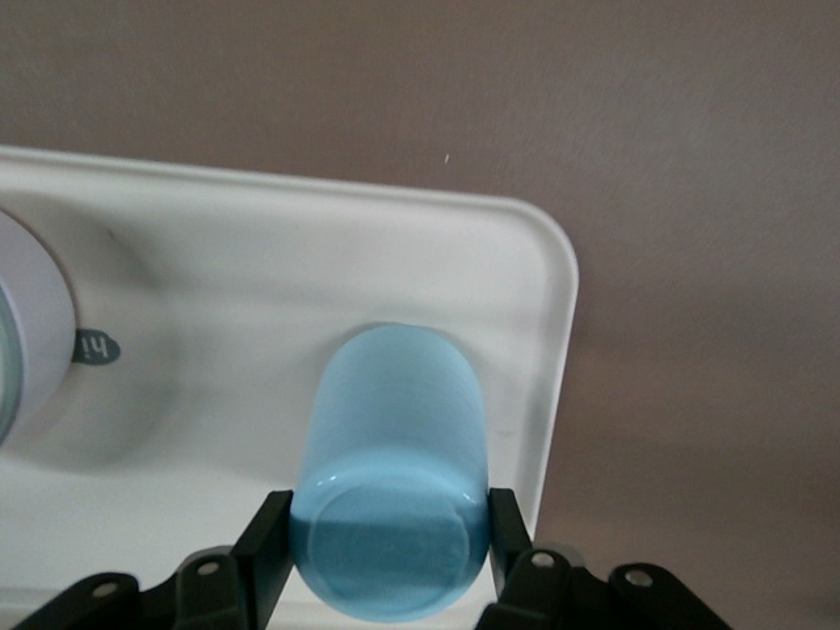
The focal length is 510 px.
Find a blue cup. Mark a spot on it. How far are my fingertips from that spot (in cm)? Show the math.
Where the fingertips would meet: at (392, 513), depth ≈ 16.4 cm
Blue cup: at (390, 484), depth ≈ 13.0 cm
Forward = object depth - fingertip depth = 13.0 - 16.4 = -3.4 cm
Right of the fingertips ≈ 0.2 cm
Down from the fingertips ≈ -2.0 cm
Total distance = sqrt(forward^2 + right^2 + down^2) = sqrt((-3.4)^2 + 0.2^2 + (-2.0)^2) = 3.9 cm
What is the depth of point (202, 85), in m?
0.190
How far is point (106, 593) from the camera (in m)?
0.102
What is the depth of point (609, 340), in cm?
22.3
